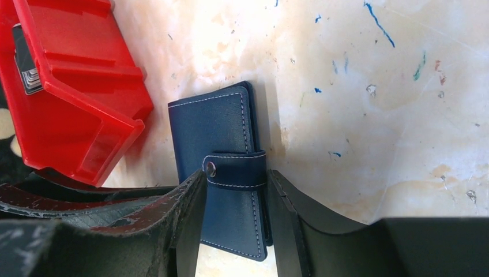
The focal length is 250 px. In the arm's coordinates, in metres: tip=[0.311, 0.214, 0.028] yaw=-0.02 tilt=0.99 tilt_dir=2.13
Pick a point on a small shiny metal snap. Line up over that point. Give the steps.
Small shiny metal snap: pixel (211, 167)
Spot straight below the gripper: (238, 174)
Error right in the image ≈ -0.017 m
Error up in the image ≈ 0.004 m
Image right, in the arm's axes = (cos(yaw), sin(yaw)) = (cos(-0.02), sin(-0.02)) = (1.000, -0.020)
Image up, in the arm's axes = (-sin(yaw), cos(yaw)) = (0.020, 1.000)
Move = error right × image right + error up × image up = -0.017 × (1.000, -0.020) + 0.004 × (0.020, 1.000) = (-0.017, 0.004) m
Target = tip + move = (0.311, 0.214) + (-0.017, 0.004) = (0.294, 0.218) m
Distance to move = √((-0.017)² + 0.004²) = 0.017 m
Lined up before the move (within 0.02 m)? 0.017 < 0.02, so yes
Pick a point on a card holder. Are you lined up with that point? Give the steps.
Card holder: pixel (213, 118)
Spot straight below the gripper: (238, 174)
Error right in the image ≈ -0.020 m
Error up in the image ≈ 0.034 m
Image right, in the arm's axes = (cos(yaw), sin(yaw)) = (cos(-0.02), sin(-0.02)) = (1.000, -0.020)
Image up, in the arm's axes = (-sin(yaw), cos(yaw)) = (0.020, 1.000)
Move = error right × image right + error up × image up = -0.020 × (1.000, -0.020) + 0.034 × (0.020, 1.000) = (-0.019, 0.034) m
Target = tip + move = (0.311, 0.214) + (-0.019, 0.034) = (0.292, 0.248) m
Distance to move = √((-0.019)² + 0.034²) = 0.039 m
Lined up (within 0.02 m)? 0.039 ≥ 0.02, so no
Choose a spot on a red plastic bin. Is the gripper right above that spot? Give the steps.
Red plastic bin: pixel (78, 124)
Spot straight below the gripper: (238, 174)
Error right in the image ≈ -0.216 m
Error up in the image ≈ 0.026 m
Image right, in the arm's axes = (cos(yaw), sin(yaw)) = (cos(-0.02), sin(-0.02)) = (1.000, -0.020)
Image up, in the arm's axes = (-sin(yaw), cos(yaw)) = (0.020, 1.000)
Move = error right × image right + error up × image up = -0.216 × (1.000, -0.020) + 0.026 × (0.020, 1.000) = (-0.215, 0.030) m
Target = tip + move = (0.311, 0.214) + (-0.215, 0.030) = (0.096, 0.244) m
Distance to move = √((-0.215)² + 0.030²) = 0.217 m
Lined up (within 0.02 m)? 0.217 ≥ 0.02, so no
